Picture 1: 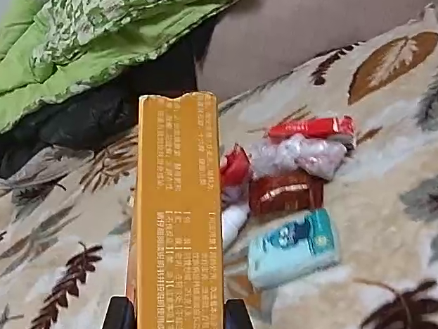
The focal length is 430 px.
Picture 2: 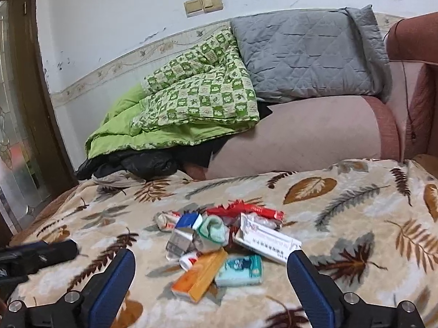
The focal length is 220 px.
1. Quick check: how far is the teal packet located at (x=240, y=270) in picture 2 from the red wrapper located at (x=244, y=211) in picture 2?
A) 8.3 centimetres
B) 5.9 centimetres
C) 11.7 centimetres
C
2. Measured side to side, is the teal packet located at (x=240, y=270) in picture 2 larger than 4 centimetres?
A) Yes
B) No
A
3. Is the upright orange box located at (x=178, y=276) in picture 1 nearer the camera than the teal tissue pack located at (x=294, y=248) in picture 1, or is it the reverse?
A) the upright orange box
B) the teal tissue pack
A
